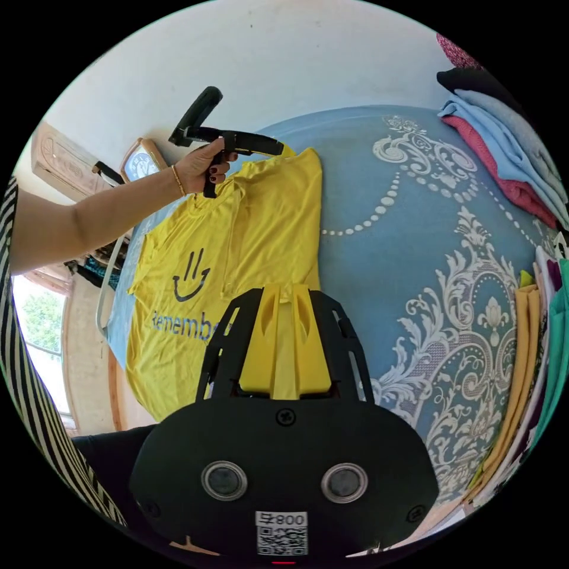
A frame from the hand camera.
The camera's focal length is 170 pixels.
Measured from the camera, the point at (248, 351) is 7cm away.
From the look of it, the point at (249, 362) is 7cm from the camera.
The point at (248, 351) and the point at (255, 166) sit about 42cm from each other.
The point at (226, 195) has a depth from the camera of 35cm.
Looking at the point at (377, 376) and the point at (194, 164), the camera sits closer to the point at (377, 376).
The camera depth at the point at (255, 166) is 33cm.
Seen from the camera, the point at (181, 293) lies at a depth of 31cm.
Between the point at (377, 376) and the point at (249, 362), the distance is 15cm.
